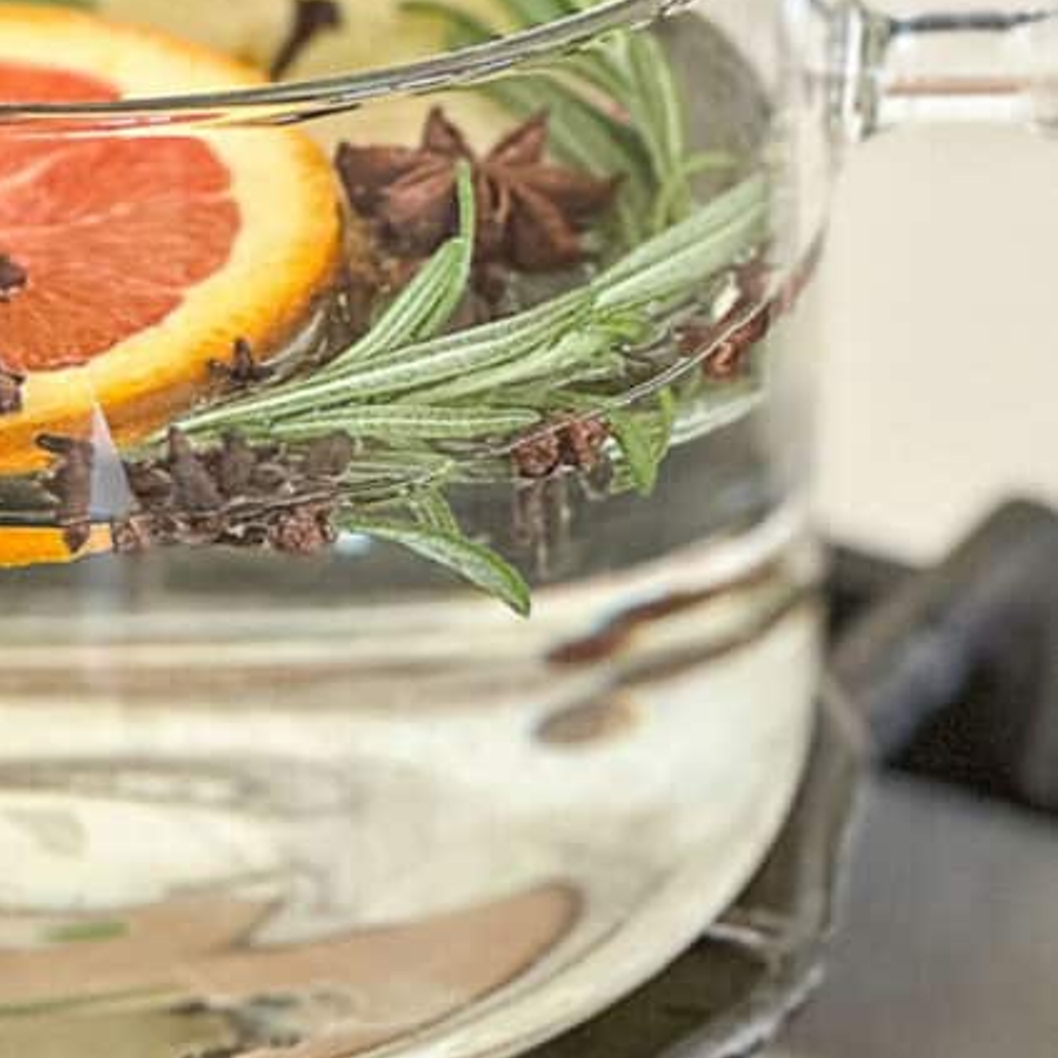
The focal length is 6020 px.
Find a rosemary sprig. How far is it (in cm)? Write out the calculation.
Pixel: (496, 378)
Edge pixels: (193, 436), (761, 241)
Apparent span = sqrt((761 - 193)^2 + (436 - 241)^2) = 601 px
Actual span: about 5.4 cm
Depth = focal length * actual span / apparent span = 6020 * 5.4 / 601 = 54.1 cm
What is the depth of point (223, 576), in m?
0.561
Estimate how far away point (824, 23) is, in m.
0.580
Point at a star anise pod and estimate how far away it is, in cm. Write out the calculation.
Pixel: (503, 196)
Edge pixels: (341, 176), (599, 213)
Apparent span = sqrt((599 - 341)^2 + (213 - 176)^2) = 261 px
Actual span: about 2.3 cm
Depth = focal length * actual span / apparent span = 6020 * 2.3 / 261 = 53.0 cm
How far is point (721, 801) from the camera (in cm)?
59.0
